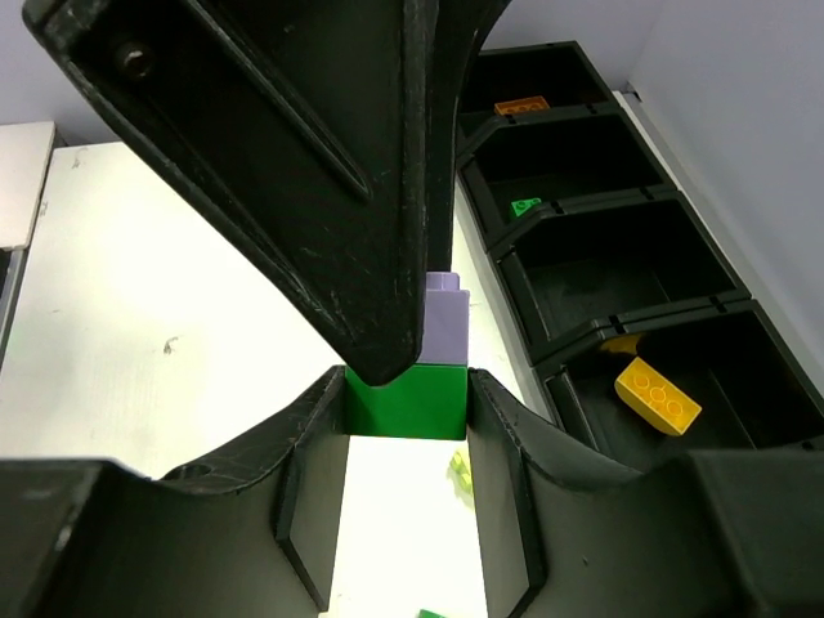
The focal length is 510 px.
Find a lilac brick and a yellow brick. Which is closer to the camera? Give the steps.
Lilac brick: at (447, 301), depth ≈ 13.2 cm
Yellow brick: at (641, 386), depth ≈ 41.5 cm
Comparison: 13.2 < 41.5
Answer: lilac brick
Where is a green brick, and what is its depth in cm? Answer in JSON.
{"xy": [421, 404], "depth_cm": 12.9}
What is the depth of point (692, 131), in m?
0.60
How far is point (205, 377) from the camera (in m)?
0.43
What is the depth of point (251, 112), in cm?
9.0
